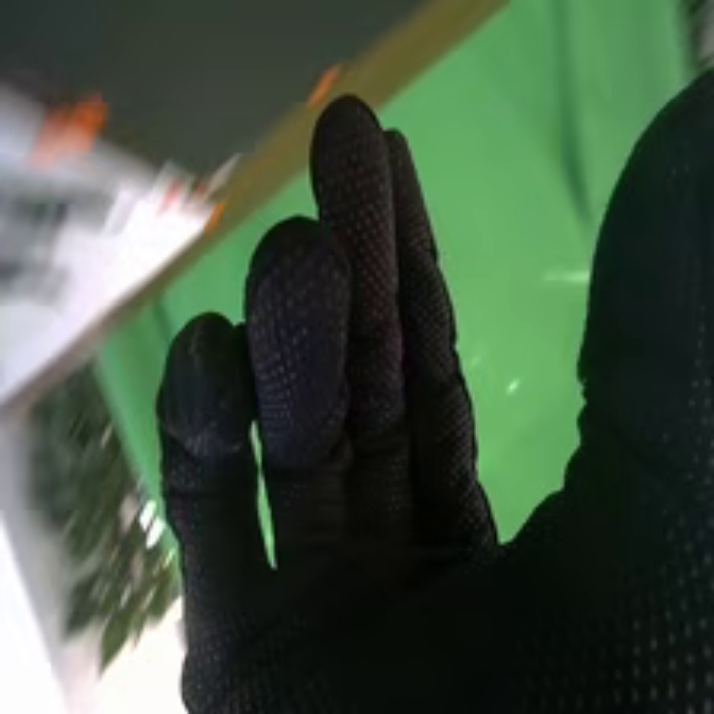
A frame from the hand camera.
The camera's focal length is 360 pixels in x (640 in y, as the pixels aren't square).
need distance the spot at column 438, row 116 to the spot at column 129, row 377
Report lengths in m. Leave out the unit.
1.2
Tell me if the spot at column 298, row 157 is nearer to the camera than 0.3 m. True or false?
False
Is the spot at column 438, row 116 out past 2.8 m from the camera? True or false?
False
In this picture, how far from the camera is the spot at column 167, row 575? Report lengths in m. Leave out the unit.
2.9
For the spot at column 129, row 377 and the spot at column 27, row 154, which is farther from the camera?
spot at column 129, row 377
